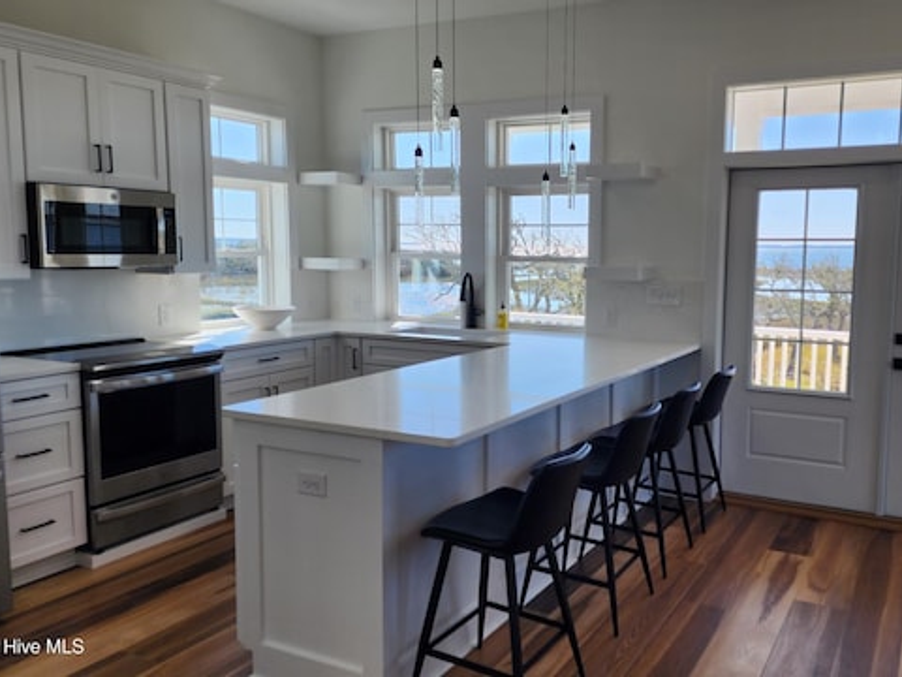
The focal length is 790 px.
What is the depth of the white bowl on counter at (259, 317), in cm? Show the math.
Edge pixels: (232, 308), (294, 311)
Physical span ≈ 38.7 cm
Span in pixels = √((294 − 232)² + (311 − 308)²) = 62 px
Distance = focal length × physical span ÷ span in pixels = 790 × 38.7 ÷ 62 = 493.1 cm
